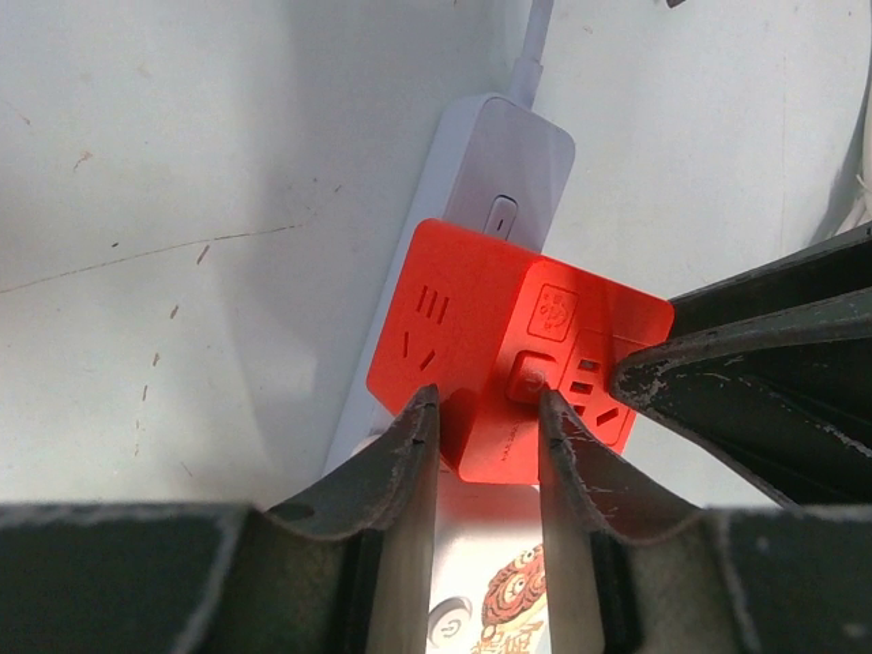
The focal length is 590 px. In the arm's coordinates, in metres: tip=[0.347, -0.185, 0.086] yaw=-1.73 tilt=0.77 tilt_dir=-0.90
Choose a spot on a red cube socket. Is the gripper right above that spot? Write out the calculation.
Red cube socket: at (508, 326)
Spot straight below the gripper: (492, 402)
Offset right in the picture ≈ 0.000 m
Offset up in the picture ≈ 0.022 m
Picture right, in the arm's axes = (cos(yaw), sin(yaw)) = (cos(-1.73), sin(-1.73)) = (-0.159, -0.987)
Picture up, in the arm's axes = (-sin(yaw), cos(yaw)) = (0.987, -0.159)
Move = offset right × picture right + offset up × picture up = 0.000 × (-0.159, -0.987) + 0.022 × (0.987, -0.159) = (0.022, -0.003) m
New position = tip + move = (0.347, -0.185) + (0.022, -0.003) = (0.369, -0.188) m
Length of the move = √(0.022² + (-0.003)²) = 0.022 m
Lined up (within 0.02 m)? 0.022 ≥ 0.02, so no
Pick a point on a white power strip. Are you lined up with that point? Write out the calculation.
White power strip: at (500, 160)
Spot straight below the gripper: (492, 402)
Offset right in the picture ≈ 0.038 m
Offset up in the picture ≈ 0.056 m
Picture right, in the arm's axes = (cos(yaw), sin(yaw)) = (cos(-1.73), sin(-1.73)) = (-0.159, -0.987)
Picture up, in the arm's axes = (-sin(yaw), cos(yaw)) = (0.987, -0.159)
Move = offset right × picture right + offset up × picture up = 0.038 × (-0.159, -0.987) + 0.056 × (0.987, -0.159) = (0.049, -0.046) m
New position = tip + move = (0.347, -0.185) + (0.049, -0.046) = (0.396, -0.231) m
Length of the move = √(0.049² + (-0.046)²) = 0.067 m
Lined up (within 0.02 m)? 0.067 ≥ 0.02, so no
